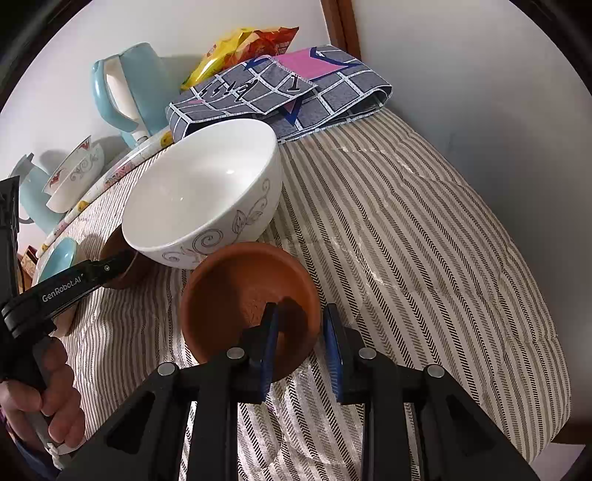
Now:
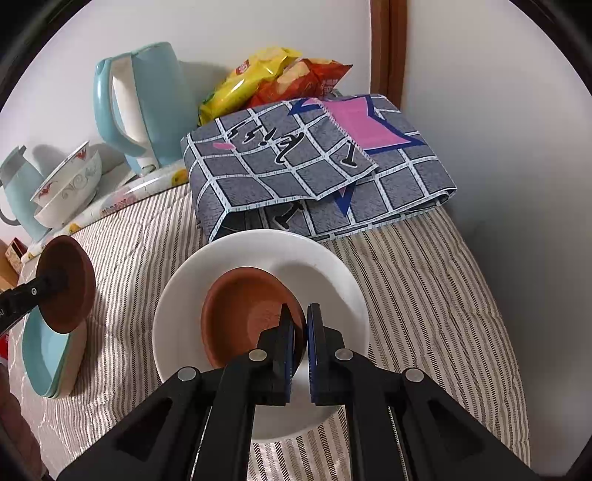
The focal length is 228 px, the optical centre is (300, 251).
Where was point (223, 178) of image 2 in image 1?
[190, 112]
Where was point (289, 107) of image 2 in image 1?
[245, 65]
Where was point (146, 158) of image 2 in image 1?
[139, 131]
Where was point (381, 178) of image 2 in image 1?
[323, 95]
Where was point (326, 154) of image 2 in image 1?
[275, 88]
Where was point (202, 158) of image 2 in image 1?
[178, 108]
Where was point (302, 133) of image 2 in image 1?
[256, 80]
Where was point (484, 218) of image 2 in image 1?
[452, 131]
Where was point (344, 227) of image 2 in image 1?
[293, 133]
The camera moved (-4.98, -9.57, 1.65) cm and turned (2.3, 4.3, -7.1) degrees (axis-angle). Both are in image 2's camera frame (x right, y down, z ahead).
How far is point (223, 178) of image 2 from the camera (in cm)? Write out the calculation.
Match in image 1: (190, 112)
Lens distortion: too large to triangulate
Depth by eye ≈ 16.9 cm
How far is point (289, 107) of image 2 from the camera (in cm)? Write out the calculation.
Match in image 1: (245, 65)
Lens distortion: too large to triangulate
Depth by eye ≈ 21.6 cm
